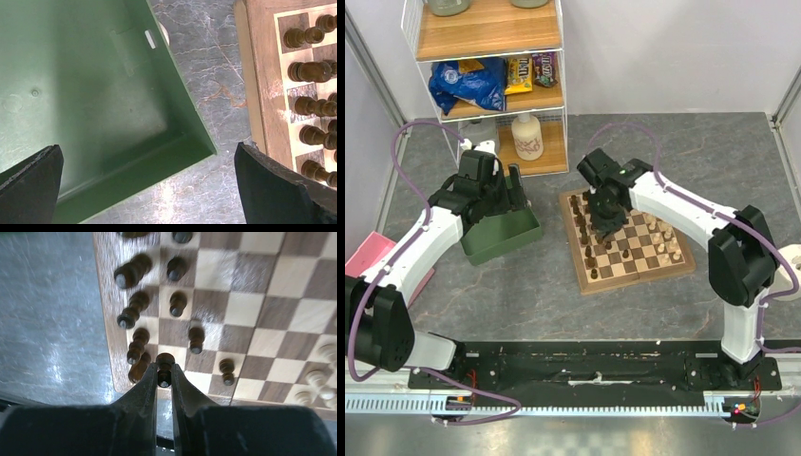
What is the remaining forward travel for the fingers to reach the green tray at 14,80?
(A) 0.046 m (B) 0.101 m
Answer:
(B) 0.101 m
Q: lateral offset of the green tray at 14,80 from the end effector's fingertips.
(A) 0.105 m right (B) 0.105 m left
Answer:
(B) 0.105 m left
